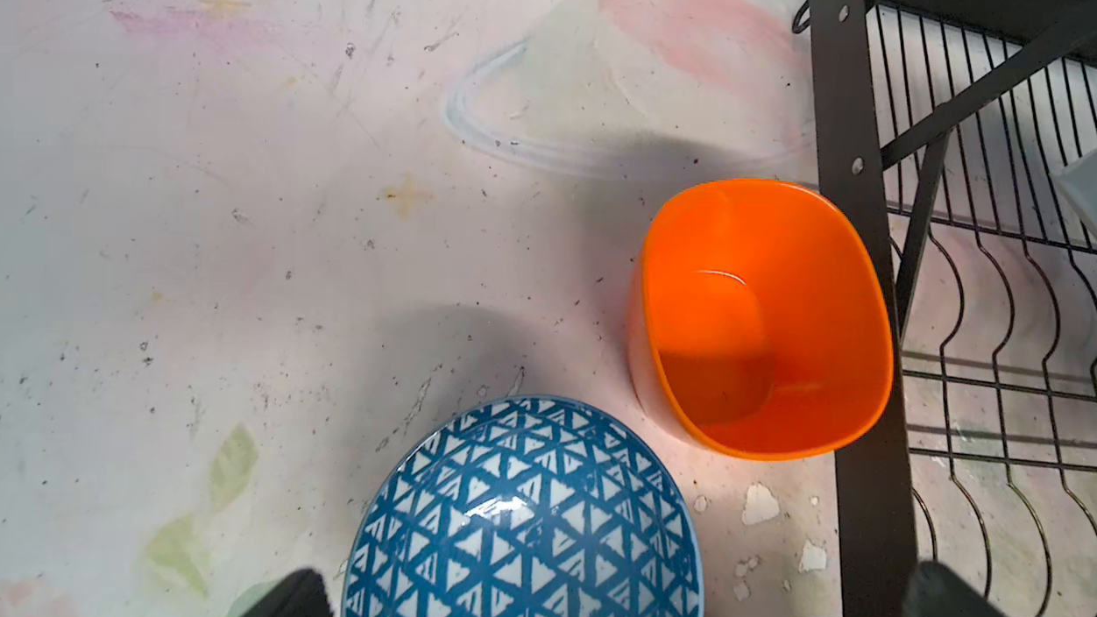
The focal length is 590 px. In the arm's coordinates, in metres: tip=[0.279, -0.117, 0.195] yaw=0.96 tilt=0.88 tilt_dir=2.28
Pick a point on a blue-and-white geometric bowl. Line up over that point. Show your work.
Blue-and-white geometric bowl: pixel (526, 576)
Where the gripper would land: (502, 520)
Offset right in the image ≈ 0.011 m
Offset up in the image ≈ -0.019 m
Image right, in the arm's axes = (cos(yaw), sin(yaw)) = (cos(0.96), sin(0.96)) = (0.574, 0.819)
Image up, in the arm's axes = (-sin(yaw), cos(yaw)) = (-0.819, 0.574)
Move = offset right × image right + offset up × image up = 0.011 × (0.574, 0.819) + (-0.019) × (-0.819, 0.574) = (0.022, -0.002) m
New position = tip + move = (0.279, -0.117) + (0.022, -0.002) = (0.301, -0.119) m
Length of the move = √(0.022² + (-0.002)²) = 0.022 m
Lined up already (within 0.02 m)? 0.022 ≥ 0.02, so no
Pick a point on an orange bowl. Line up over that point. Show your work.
Orange bowl: pixel (760, 330)
Where the gripper would land: (502, 520)
Offset right in the image ≈ 0.139 m
Offset up in the image ≈ 0.086 m
Image right, in the arm's axes = (cos(yaw), sin(yaw)) = (cos(0.96), sin(0.96)) = (0.574, 0.819)
Image up, in the arm's axes = (-sin(yaw), cos(yaw)) = (-0.819, 0.574)
Move = offset right × image right + offset up × image up = 0.139 × (0.574, 0.819) + 0.086 × (-0.819, 0.574) = (0.009, 0.163) m
New position = tip + move = (0.279, -0.117) + (0.009, 0.163) = (0.288, 0.046) m
Length of the move = √(0.009² + 0.163²) = 0.163 m
Lined up already (within 0.02 m)? 0.163 ≥ 0.02, so no
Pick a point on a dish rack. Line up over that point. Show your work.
Dish rack: pixel (1081, 458)
Where the gripper would land: (502, 520)
Offset right in the image ≈ 0.336 m
Offset up in the image ≈ 0.024 m
Image right, in the arm's axes = (cos(yaw), sin(yaw)) = (cos(0.96), sin(0.96)) = (0.574, 0.819)
Image up, in the arm's axes = (-sin(yaw), cos(yaw)) = (-0.819, 0.574)
Move = offset right × image right + offset up × image up = 0.336 × (0.574, 0.819) + 0.024 × (-0.819, 0.574) = (0.173, 0.289) m
New position = tip + move = (0.279, -0.117) + (0.173, 0.289) = (0.452, 0.172) m
Length of the move = √(0.173² + 0.289²) = 0.337 m
Lined up already (within 0.02 m)? 0.337 ≥ 0.02, so no
